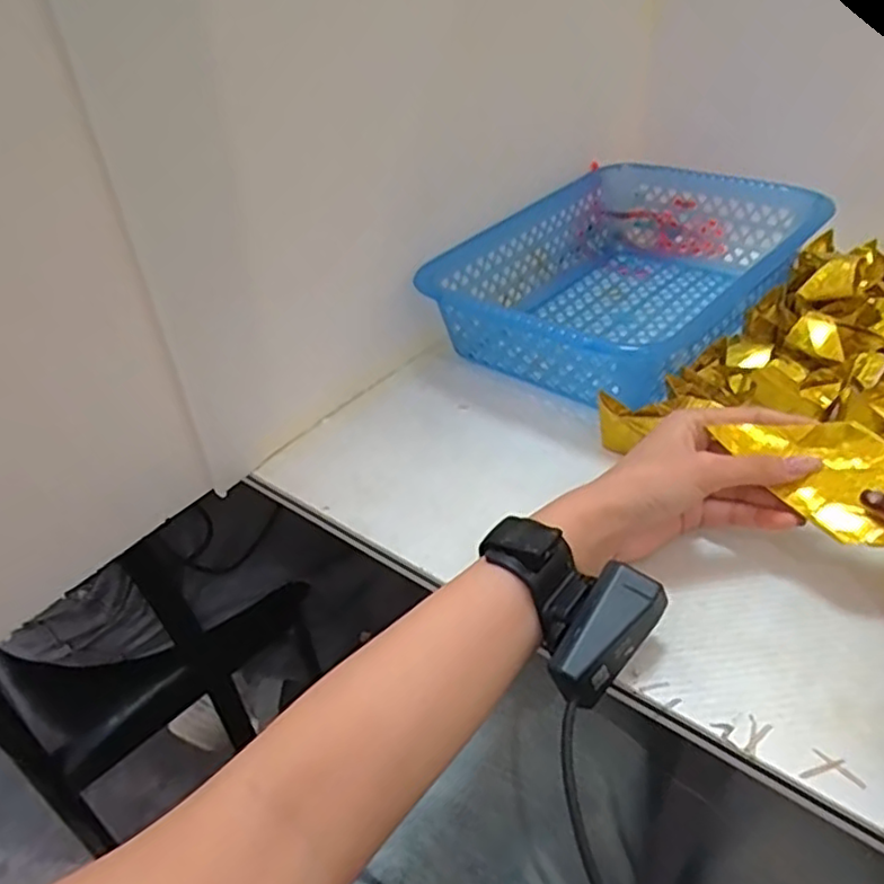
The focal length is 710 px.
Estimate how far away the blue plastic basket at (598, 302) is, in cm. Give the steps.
Edge pixels: (489, 368), (812, 191)
True size ≈ 33.1 cm
Size in pixels = √((812 − 489)² + (368 − 191)²) = 368 px
Distance from the camera = focal length × true size ÷ size in pixels = 710 × 33.1 ÷ 368 = 63.9 cm
